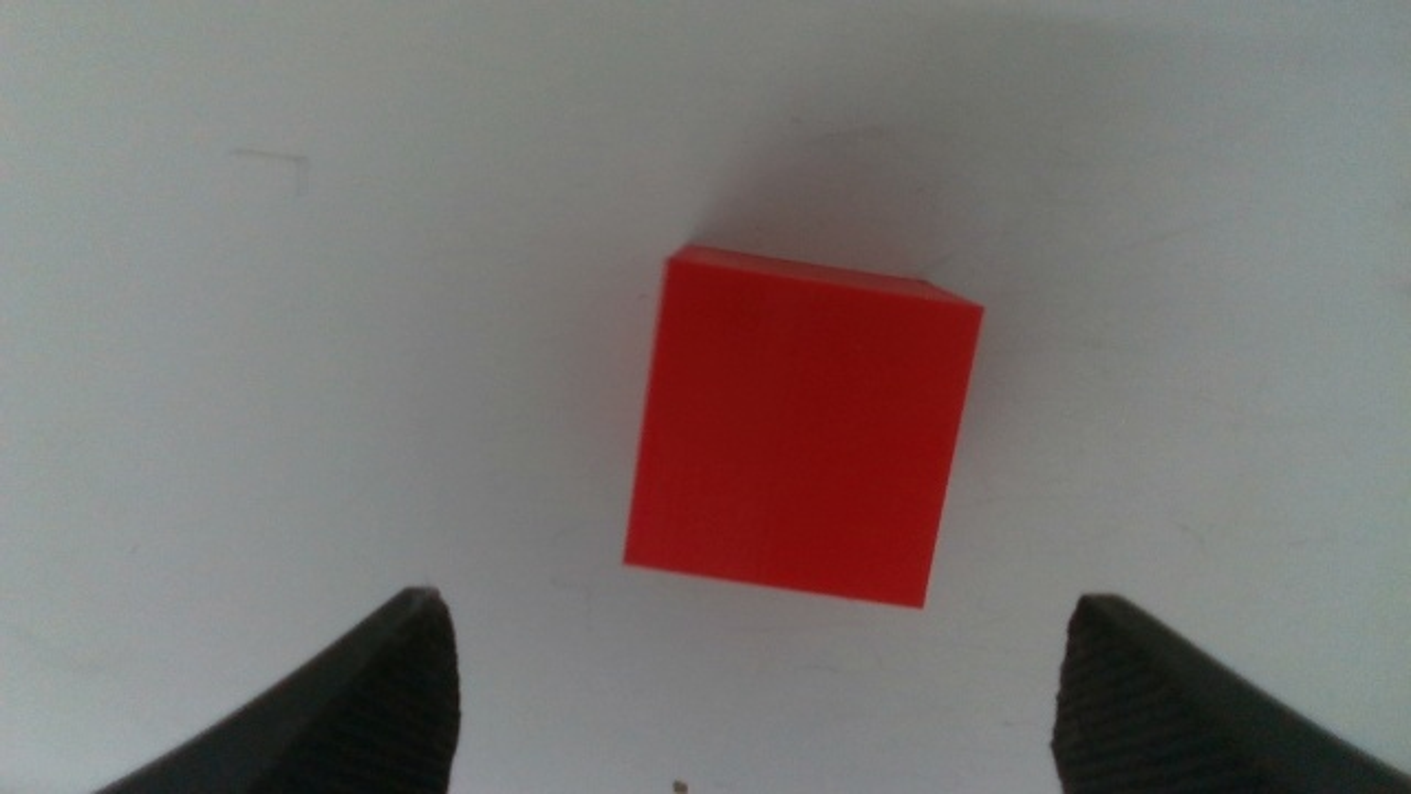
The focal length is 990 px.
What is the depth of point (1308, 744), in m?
0.083
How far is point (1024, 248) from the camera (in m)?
0.194
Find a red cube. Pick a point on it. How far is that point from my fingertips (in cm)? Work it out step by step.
Where the fingertips would meet: at (752, 671), depth ≈ 11.9 cm
Red cube: at (810, 360), depth ≈ 15.0 cm
Ahead = object depth − fingertip depth = 15.0 − 11.9 = 3.1 cm
Right of the fingertips ≈ 1.1 cm
Down from the fingertips ≈ -3.8 cm
Straight-line distance = √(ahead² + right² + down²) = √(3.1² + 1.1² + (-3.8)²) = 5.0 cm
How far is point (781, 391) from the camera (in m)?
0.151
